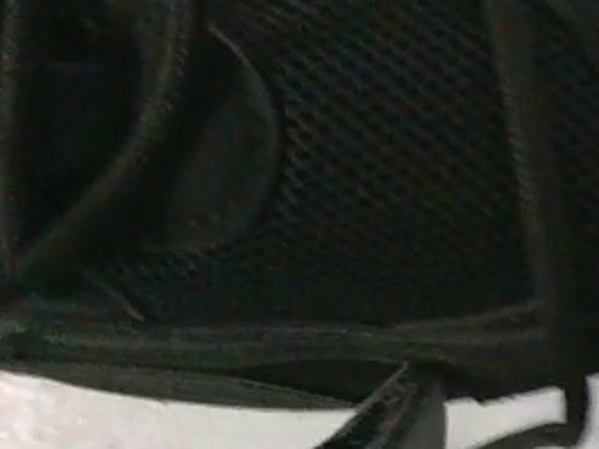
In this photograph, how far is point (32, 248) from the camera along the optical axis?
0.124 meters

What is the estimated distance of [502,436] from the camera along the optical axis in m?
0.187

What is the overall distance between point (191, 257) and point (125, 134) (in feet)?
0.053

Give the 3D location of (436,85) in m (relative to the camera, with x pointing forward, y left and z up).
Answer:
(0.111, -0.016, 0.016)

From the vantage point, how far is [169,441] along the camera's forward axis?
21.8 centimetres

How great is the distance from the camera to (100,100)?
0.118 m

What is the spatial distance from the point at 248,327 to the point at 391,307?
0.061 ft

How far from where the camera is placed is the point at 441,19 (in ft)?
0.362

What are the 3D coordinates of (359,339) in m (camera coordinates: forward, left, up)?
(0.125, -0.008, -0.014)

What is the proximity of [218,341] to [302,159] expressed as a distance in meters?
0.029

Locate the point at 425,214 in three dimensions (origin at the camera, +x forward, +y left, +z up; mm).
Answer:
(116, -15, 1)

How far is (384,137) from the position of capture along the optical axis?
11.3cm

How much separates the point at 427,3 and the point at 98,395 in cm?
14.0

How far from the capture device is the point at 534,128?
0.111 metres

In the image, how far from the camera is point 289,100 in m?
0.113

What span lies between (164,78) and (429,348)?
0.148 ft

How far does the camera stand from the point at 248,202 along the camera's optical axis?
0.118 meters

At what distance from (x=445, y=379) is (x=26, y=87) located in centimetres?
6.2
